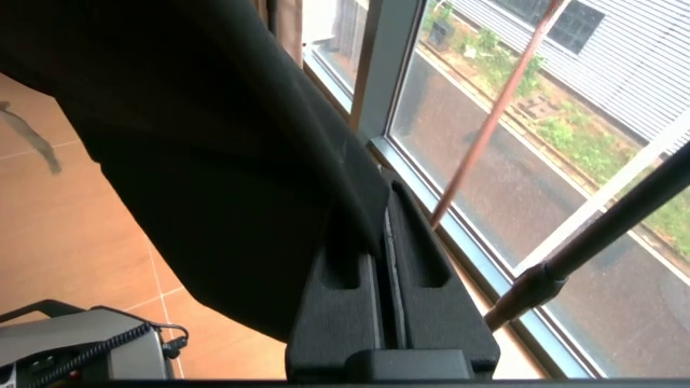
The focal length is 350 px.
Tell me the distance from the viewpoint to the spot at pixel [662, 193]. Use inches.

9.3 in

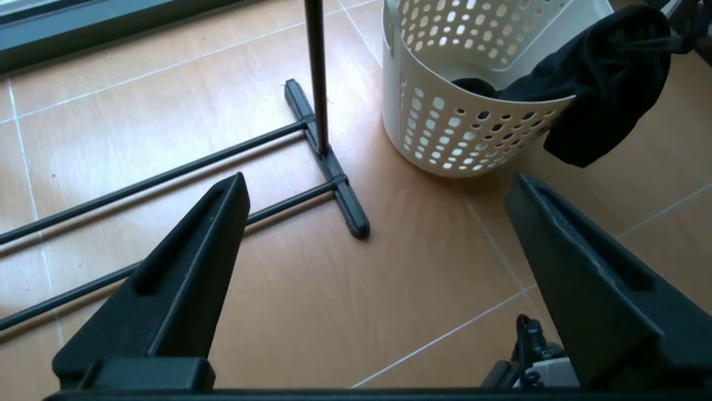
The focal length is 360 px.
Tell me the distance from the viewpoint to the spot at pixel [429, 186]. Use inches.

29.4 in

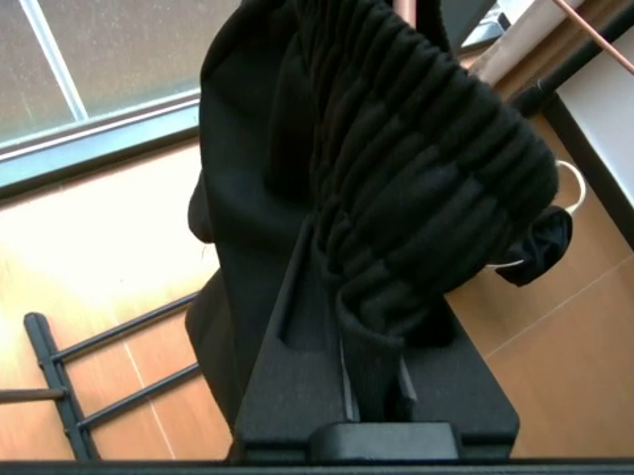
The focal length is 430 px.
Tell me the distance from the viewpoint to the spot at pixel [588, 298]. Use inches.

56.1 in

